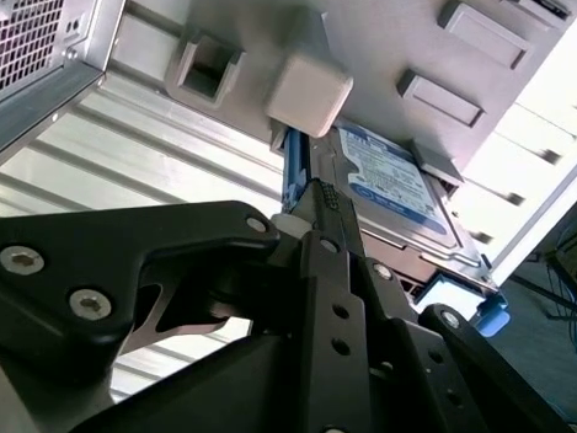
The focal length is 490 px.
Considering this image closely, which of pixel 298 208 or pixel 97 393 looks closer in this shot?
pixel 97 393

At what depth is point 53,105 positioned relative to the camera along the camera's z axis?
0.256m

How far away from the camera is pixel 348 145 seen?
28.9 cm

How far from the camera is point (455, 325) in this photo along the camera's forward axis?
0.116 metres

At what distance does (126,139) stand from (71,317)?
30.8 cm

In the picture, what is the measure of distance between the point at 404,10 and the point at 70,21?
19.4cm

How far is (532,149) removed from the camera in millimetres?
357

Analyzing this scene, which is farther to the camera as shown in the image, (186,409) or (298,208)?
(298,208)

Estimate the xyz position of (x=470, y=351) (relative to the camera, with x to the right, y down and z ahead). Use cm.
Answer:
(4.0, 3.0, 10.6)

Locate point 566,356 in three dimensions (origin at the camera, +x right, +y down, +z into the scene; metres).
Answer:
(0.908, 0.456, 1.551)

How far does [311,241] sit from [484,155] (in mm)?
279

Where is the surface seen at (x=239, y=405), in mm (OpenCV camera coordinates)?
(-7, 28, 71)

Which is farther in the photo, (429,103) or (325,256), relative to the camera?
(429,103)

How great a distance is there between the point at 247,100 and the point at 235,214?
0.234 m

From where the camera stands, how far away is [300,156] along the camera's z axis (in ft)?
0.846

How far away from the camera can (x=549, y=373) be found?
159.1cm

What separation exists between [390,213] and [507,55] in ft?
0.500

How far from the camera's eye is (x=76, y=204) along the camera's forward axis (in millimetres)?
383

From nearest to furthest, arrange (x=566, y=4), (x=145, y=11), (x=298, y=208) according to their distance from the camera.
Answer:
1. (x=298, y=208)
2. (x=566, y=4)
3. (x=145, y=11)

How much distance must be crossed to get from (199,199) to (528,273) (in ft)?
3.854

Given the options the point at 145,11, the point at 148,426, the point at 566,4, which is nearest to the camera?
the point at 148,426

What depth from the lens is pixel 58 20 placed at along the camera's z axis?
0.826 feet

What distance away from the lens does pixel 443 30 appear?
0.309 meters
